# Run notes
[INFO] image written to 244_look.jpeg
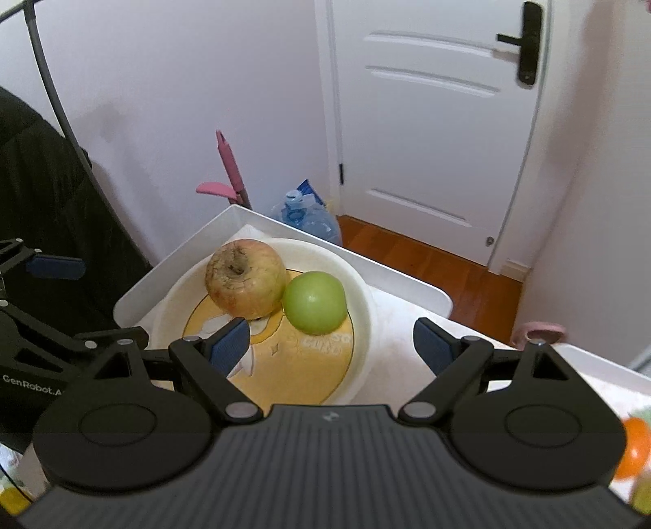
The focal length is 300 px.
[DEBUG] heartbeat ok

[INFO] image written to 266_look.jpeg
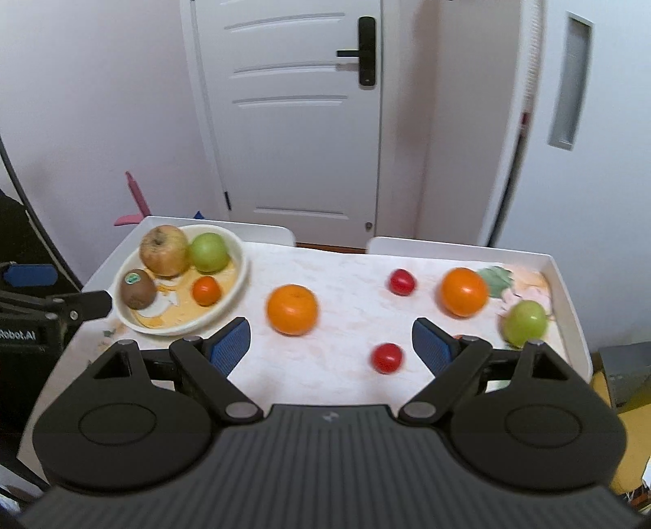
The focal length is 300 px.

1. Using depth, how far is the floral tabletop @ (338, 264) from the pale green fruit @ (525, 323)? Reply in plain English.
Taking depth into account, the floral tabletop @ (338, 264) and the pale green fruit @ (525, 323) are 24.7 cm apart.
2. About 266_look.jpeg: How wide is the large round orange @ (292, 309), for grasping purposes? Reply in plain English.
To grasp the large round orange @ (292, 309), the gripper must open about 5.7 cm.
